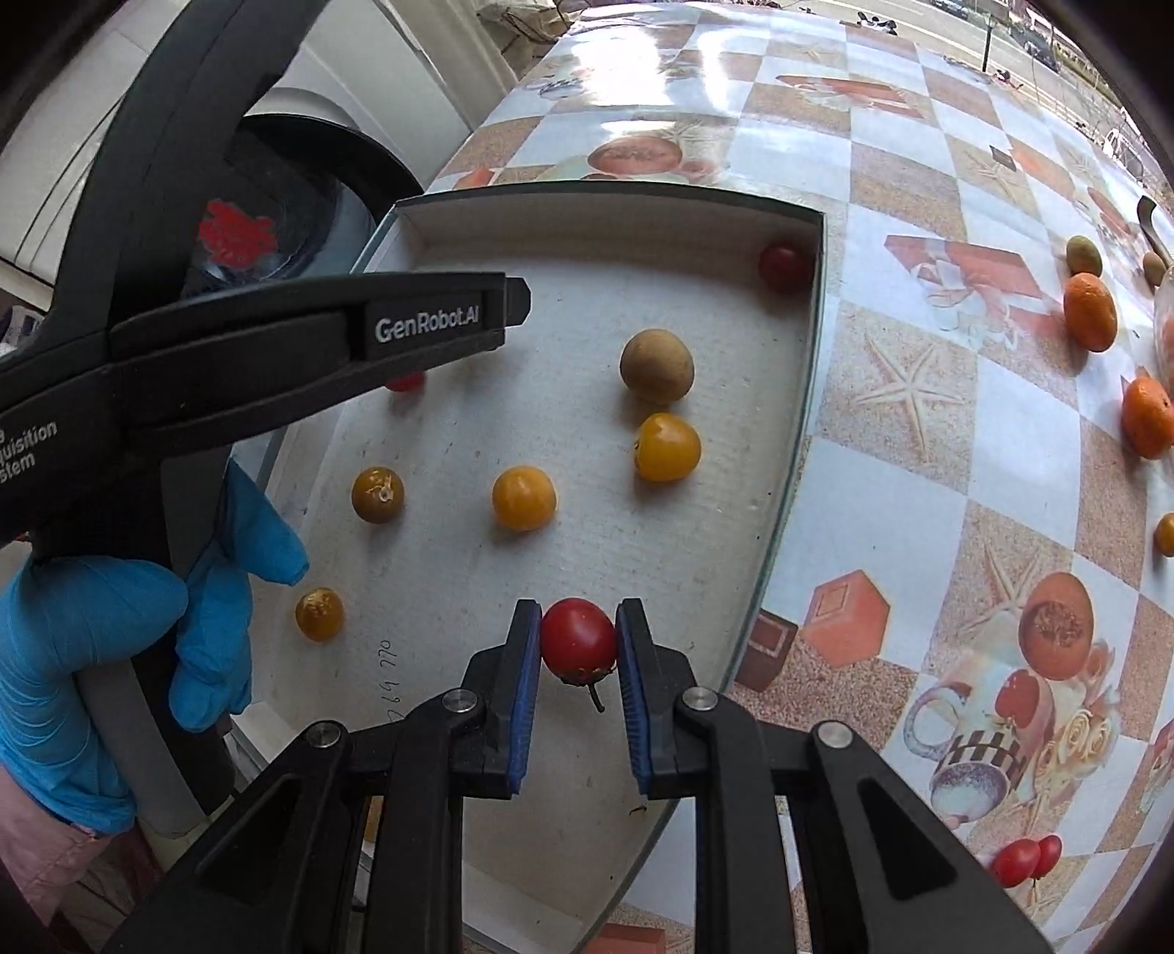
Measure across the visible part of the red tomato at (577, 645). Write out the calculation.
Real span ≈ 2.3 cm
Edges: (568, 684), (589, 601)
Span in pixels = sqrt((589 - 568)^2 + (684 - 601)^2) = 86 px
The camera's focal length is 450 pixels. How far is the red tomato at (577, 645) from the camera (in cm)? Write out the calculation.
Distance from the camera = focal length * real span / span in pixels = 450 * 2.3 / 86 = 12.0 cm
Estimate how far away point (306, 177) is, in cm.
36.4
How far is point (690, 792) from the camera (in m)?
0.064
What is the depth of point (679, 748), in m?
0.068
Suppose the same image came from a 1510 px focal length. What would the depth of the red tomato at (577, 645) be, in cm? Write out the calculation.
Distance from the camera = focal length * real span / span in pixels = 1510 * 2.3 / 86 = 40.4 cm
